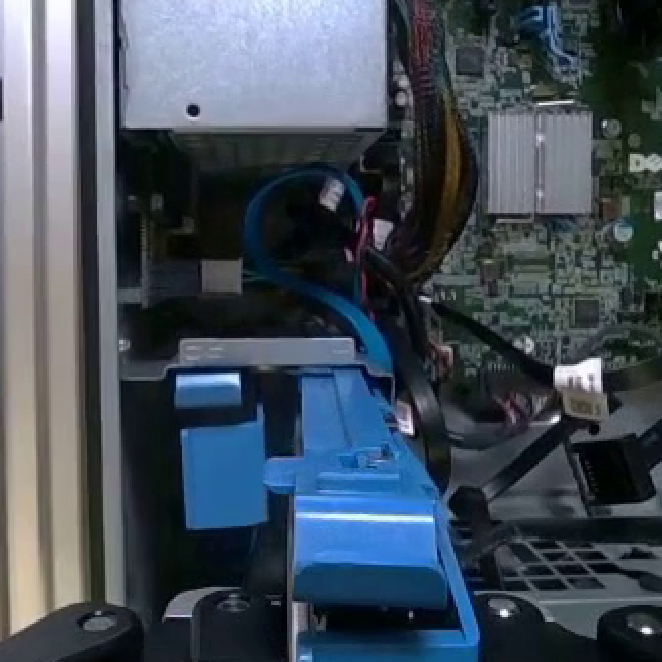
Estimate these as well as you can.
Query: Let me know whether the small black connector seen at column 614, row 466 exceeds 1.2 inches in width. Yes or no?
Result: no
